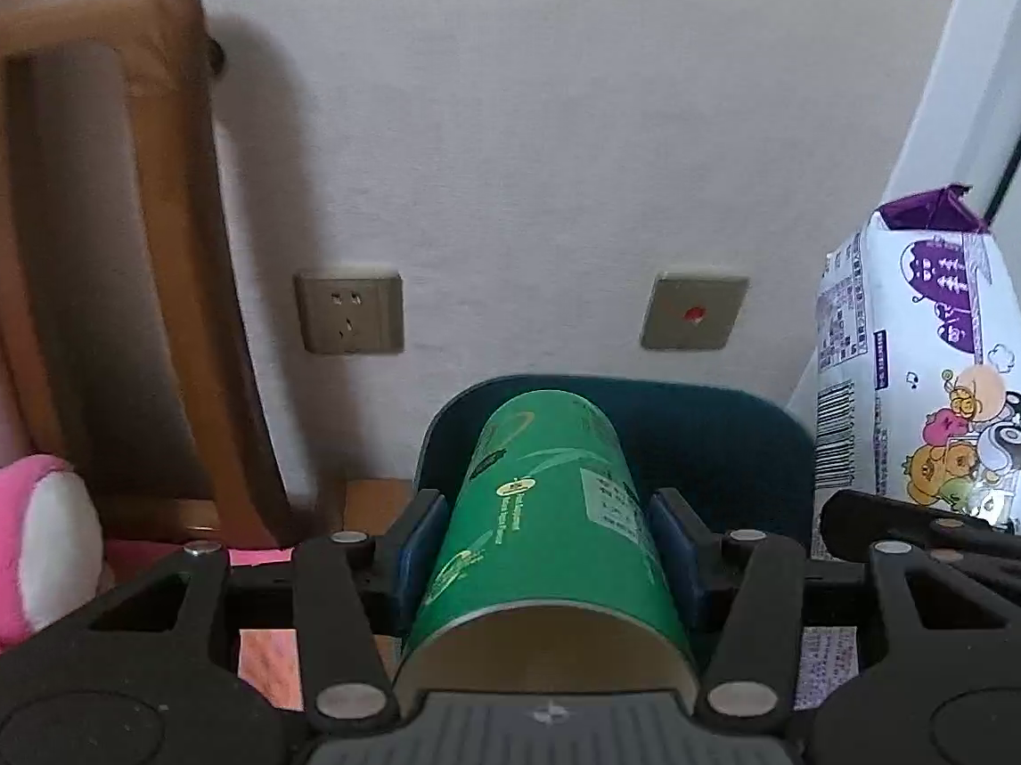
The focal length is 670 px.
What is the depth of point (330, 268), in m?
0.448
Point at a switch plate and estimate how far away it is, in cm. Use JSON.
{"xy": [690, 308], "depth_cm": 53.9}
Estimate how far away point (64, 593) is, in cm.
32.9
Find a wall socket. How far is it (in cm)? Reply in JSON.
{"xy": [344, 316], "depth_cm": 48.5}
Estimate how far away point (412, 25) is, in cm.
33.2
